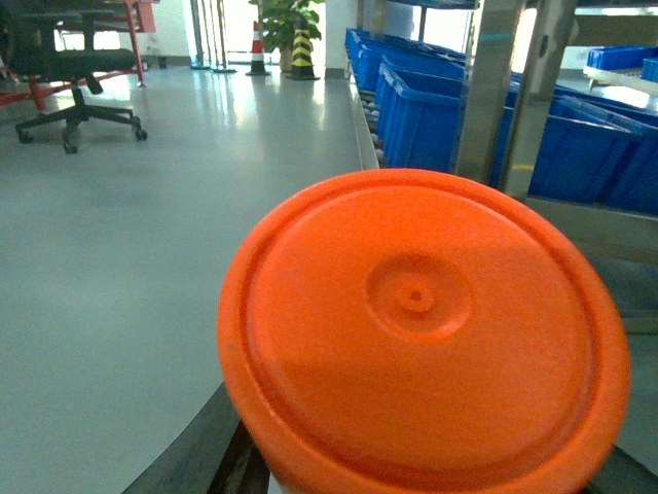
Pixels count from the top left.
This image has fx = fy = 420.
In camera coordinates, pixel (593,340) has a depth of 63mm.
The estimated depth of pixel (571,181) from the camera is 845mm.
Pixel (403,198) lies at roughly 67mm from the camera.
